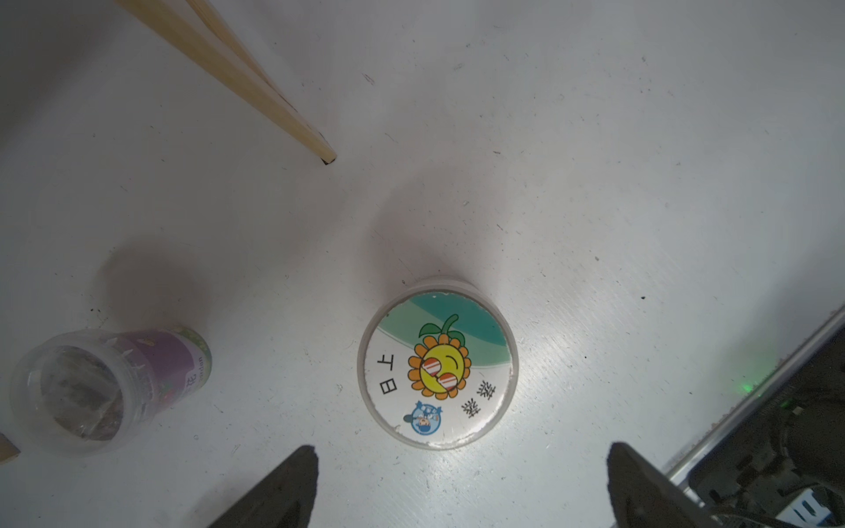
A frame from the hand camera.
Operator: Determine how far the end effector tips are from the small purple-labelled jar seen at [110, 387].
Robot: 20.9 centimeters.
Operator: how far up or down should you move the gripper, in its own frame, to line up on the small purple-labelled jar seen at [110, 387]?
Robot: Down by 4.0 centimeters.
